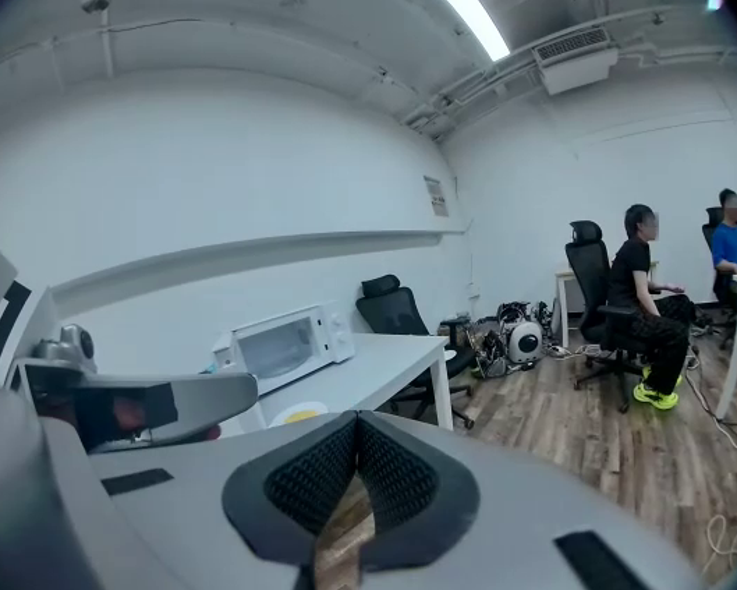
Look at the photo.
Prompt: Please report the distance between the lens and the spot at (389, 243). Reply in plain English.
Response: I'd estimate 209 cm.

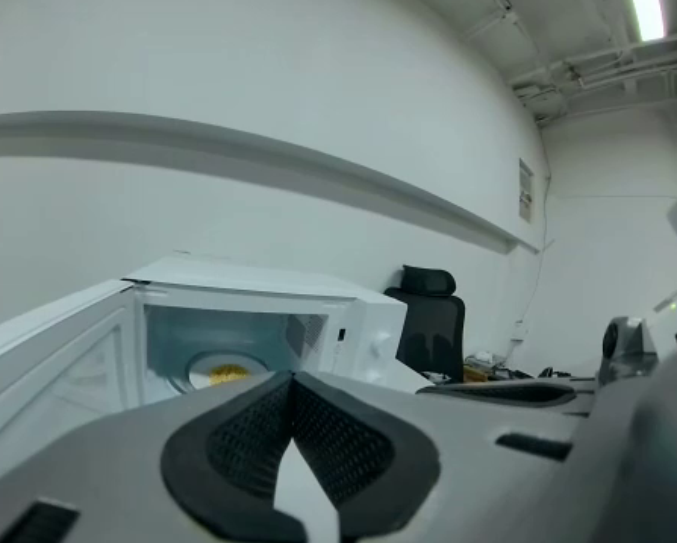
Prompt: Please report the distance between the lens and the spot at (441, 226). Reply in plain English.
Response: I'd estimate 149 cm.

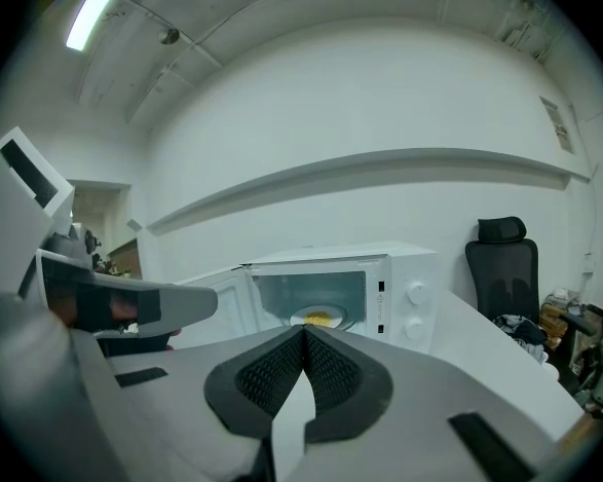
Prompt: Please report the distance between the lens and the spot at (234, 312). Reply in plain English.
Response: I'd estimate 34 cm.

